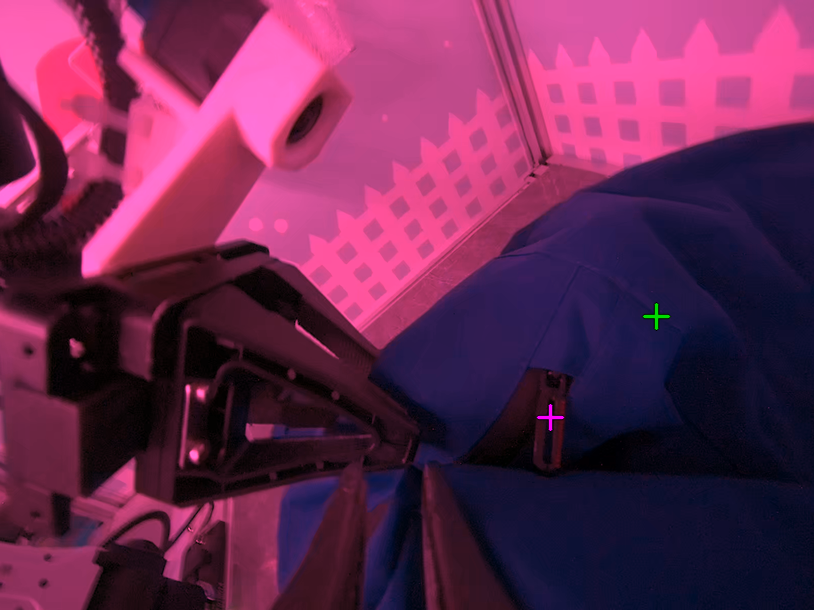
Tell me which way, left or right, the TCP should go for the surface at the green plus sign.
Right
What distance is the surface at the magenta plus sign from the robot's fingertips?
63 mm
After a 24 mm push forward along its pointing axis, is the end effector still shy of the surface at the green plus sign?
Yes
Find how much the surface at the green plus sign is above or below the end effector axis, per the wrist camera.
27 mm up
